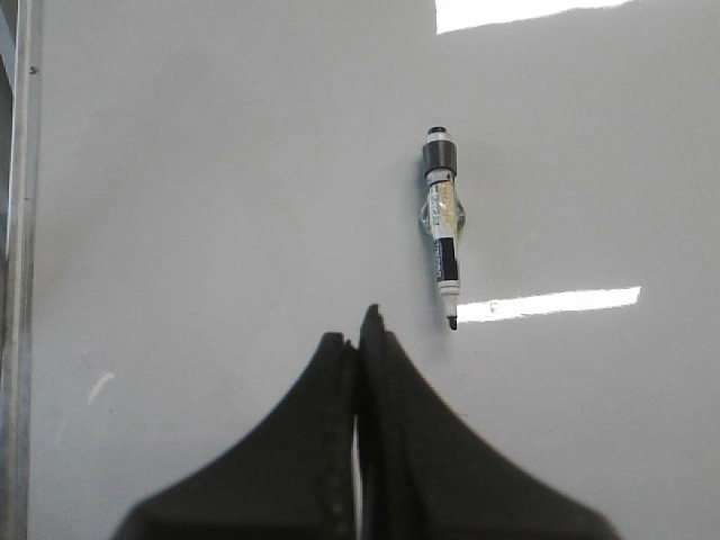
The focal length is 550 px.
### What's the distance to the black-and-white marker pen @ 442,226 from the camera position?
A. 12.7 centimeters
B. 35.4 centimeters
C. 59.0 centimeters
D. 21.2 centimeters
B

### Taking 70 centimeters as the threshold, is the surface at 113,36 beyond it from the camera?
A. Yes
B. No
B

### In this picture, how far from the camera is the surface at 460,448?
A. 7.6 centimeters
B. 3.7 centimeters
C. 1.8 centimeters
A

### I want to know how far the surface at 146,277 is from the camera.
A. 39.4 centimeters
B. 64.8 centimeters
A

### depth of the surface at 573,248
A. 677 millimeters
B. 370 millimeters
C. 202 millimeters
B

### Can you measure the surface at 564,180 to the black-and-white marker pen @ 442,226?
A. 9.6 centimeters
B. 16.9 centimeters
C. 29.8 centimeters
A

